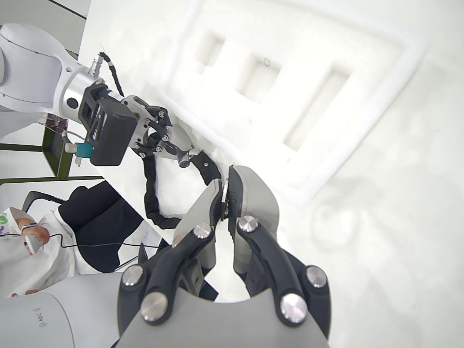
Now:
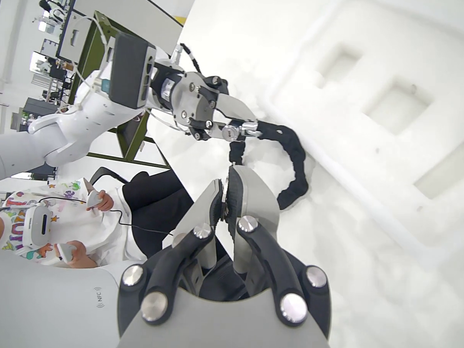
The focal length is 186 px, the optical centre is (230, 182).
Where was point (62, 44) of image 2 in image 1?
out of view
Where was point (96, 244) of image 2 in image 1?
[43, 275]
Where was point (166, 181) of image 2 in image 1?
[105, 192]
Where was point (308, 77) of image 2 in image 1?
[190, 65]
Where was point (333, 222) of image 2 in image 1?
hidden
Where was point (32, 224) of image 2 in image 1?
out of view
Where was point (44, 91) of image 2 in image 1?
out of view
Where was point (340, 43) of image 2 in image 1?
[208, 31]
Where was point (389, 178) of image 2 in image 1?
[262, 142]
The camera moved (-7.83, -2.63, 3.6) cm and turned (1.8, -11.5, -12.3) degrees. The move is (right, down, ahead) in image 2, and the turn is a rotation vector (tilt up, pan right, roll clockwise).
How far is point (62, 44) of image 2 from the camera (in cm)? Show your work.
Same point in image 1: out of view, so can't triangulate
Depth by eye ≈ 128.6 cm
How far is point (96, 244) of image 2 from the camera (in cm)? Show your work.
Same point in image 1: (43, 275)
Lens distortion: too large to triangulate
Depth by eye ≈ 76.7 cm
